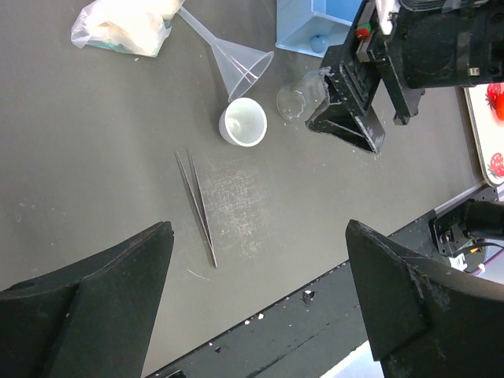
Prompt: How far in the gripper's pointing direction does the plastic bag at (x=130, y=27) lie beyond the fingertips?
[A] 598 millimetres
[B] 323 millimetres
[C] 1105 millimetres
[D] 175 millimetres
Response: D

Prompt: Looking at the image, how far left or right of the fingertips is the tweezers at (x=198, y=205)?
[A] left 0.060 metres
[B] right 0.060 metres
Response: A

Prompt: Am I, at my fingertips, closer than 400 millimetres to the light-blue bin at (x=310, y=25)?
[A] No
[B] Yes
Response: B

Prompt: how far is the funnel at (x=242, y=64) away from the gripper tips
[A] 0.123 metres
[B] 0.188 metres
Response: B

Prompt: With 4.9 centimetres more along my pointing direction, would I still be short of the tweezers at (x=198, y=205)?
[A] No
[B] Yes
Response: B

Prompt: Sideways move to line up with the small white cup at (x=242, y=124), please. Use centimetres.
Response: Left 1.7 centimetres.

